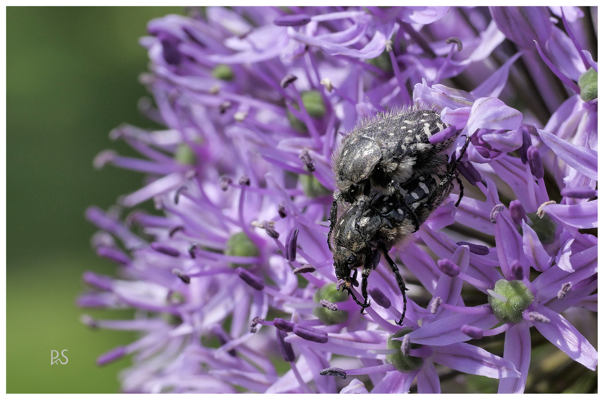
Planning a pinch grasp on the mating beetle pair: how wide is it?
=> Around 7 mm across.
So how far away from us is the beetle located at (387, 226) in this picture?
=> About 49 mm.
What's the camera depth reading for the purple petal located at (474, 360)?
=> The purple petal located at (474, 360) sits about 50 mm away.
